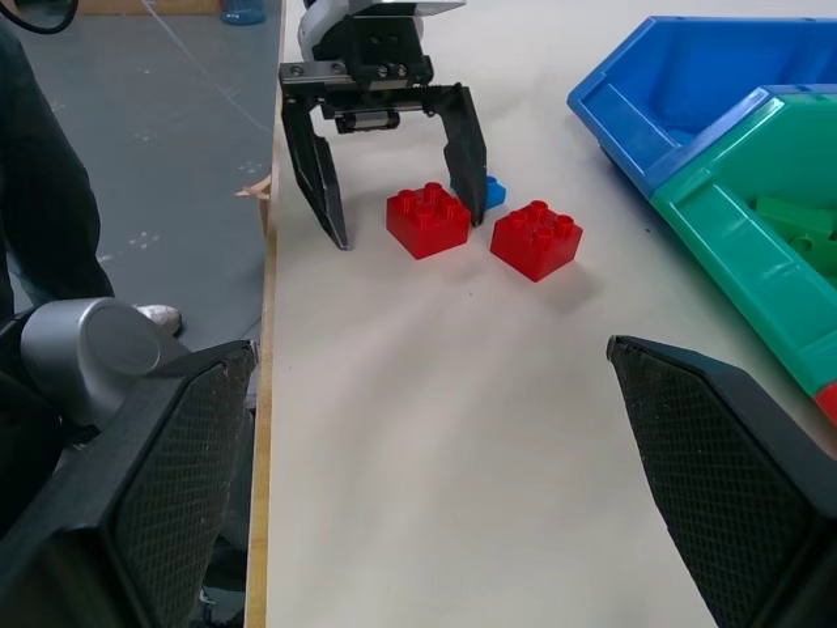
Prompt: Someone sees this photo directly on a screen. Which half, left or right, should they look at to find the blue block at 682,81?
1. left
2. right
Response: 2

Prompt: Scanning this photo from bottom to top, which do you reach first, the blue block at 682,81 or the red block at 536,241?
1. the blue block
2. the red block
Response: 2

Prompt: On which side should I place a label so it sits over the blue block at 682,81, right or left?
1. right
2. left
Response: 1

